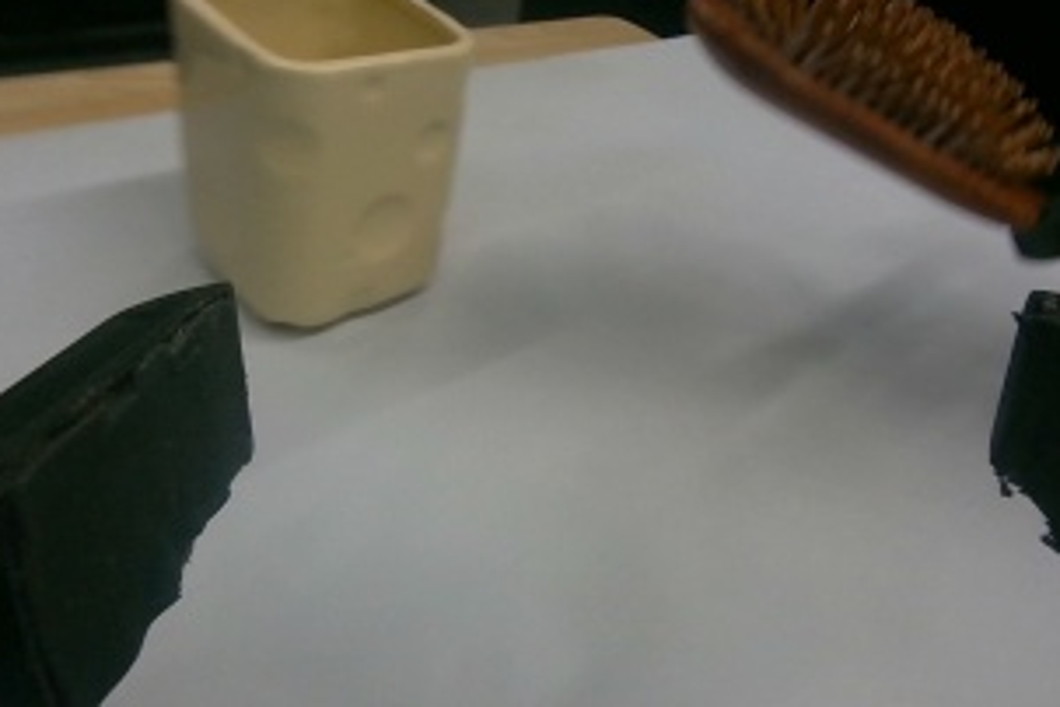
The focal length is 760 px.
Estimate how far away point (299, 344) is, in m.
0.286
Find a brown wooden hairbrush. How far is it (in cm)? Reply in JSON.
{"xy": [830, 43], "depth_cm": 25.5}
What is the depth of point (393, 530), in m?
0.236
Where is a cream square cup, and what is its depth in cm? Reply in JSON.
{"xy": [323, 64], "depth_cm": 22.5}
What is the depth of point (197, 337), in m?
0.080
